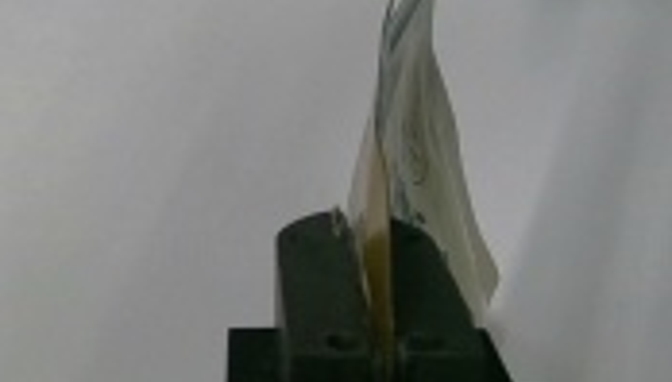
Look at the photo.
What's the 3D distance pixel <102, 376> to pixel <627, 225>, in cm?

17.9 cm

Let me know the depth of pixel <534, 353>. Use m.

0.258 m

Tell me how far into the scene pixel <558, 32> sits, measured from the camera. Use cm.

34.0 cm

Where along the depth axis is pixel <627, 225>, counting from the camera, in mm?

281 mm

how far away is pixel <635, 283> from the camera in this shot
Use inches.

10.5 in

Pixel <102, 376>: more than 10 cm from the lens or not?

Yes

